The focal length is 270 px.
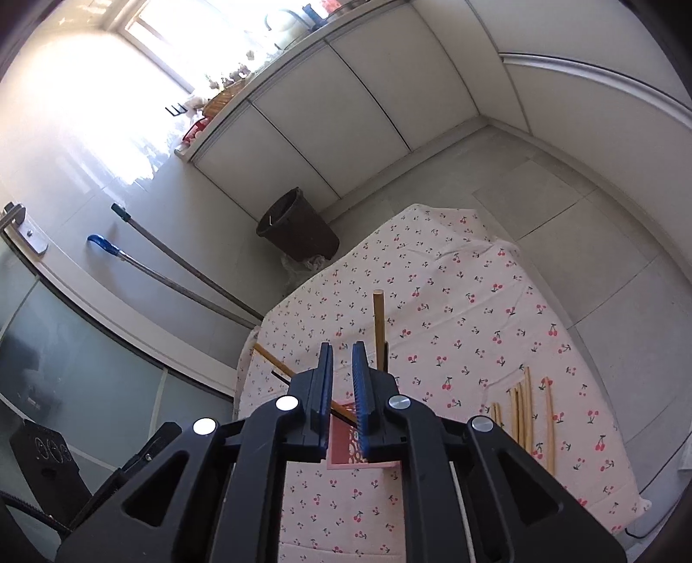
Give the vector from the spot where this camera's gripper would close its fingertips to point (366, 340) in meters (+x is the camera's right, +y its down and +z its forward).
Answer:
(0.038, 0.051, 0.295)

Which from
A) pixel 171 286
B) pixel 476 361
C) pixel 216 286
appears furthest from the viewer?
pixel 216 286

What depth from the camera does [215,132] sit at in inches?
36.43

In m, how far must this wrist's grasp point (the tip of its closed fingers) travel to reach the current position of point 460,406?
0.227

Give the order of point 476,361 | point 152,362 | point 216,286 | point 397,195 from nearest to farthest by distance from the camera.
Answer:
1. point 476,361
2. point 152,362
3. point 216,286
4. point 397,195

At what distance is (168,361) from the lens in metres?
0.473

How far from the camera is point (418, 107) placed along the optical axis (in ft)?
3.013

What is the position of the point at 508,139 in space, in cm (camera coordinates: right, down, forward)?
(70.6, -62.0, 83.7)

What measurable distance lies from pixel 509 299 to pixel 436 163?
0.971 metres

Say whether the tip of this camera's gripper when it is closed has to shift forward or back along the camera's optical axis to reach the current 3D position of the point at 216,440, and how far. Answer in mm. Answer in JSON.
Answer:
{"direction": "back", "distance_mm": 69}

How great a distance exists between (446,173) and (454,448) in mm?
1127

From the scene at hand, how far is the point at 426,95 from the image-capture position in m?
0.875

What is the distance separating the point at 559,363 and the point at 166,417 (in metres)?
0.655

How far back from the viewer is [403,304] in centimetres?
40.7

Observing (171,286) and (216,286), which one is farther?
(216,286)

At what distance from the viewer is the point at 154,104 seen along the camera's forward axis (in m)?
0.899

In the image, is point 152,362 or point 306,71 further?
point 306,71

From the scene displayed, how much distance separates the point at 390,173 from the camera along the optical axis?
115.1 cm

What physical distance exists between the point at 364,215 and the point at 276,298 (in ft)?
1.783

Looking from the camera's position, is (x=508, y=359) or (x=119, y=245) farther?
(x=119, y=245)

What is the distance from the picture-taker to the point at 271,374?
1.740 ft

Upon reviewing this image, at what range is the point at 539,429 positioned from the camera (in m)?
0.193

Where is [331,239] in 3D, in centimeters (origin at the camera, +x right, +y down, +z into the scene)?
(-4.2, -20.0, 113.0)

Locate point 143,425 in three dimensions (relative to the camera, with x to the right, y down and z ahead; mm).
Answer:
(-382, 268, 356)

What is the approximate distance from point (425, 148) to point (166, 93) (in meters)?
1.534

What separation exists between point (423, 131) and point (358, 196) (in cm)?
44.4

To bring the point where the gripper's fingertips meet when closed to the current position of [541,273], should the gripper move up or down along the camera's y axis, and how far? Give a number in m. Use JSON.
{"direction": "up", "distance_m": 0.069}
